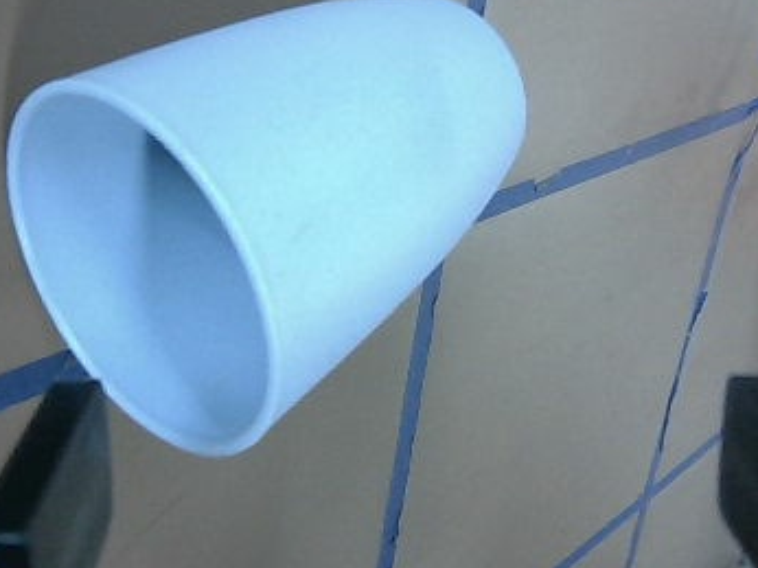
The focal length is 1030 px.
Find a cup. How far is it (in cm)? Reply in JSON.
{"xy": [237, 191], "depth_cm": 16.6}
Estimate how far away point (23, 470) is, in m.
0.117
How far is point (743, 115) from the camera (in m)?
0.500
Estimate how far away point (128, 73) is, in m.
0.179
